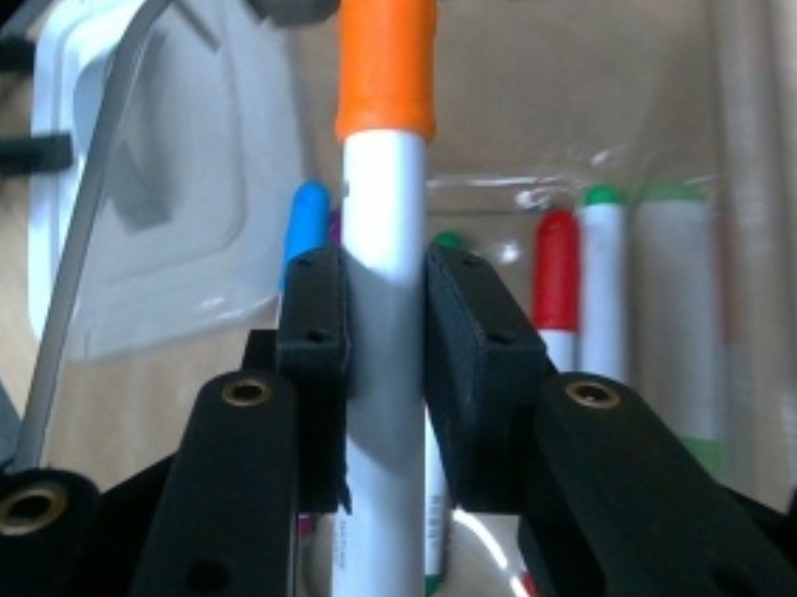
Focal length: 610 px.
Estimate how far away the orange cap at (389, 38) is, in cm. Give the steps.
Physical span ≈ 1.6 cm
Opposite edges: (342, 38), (432, 38)
Span in pixels = 432 − 342 = 90 px
Distance = focal length × physical span / span in pixels = 610 × 1.6 / 90 = 10.8 cm
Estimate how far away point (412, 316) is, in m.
0.10
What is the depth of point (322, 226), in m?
0.25
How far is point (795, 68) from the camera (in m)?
0.23
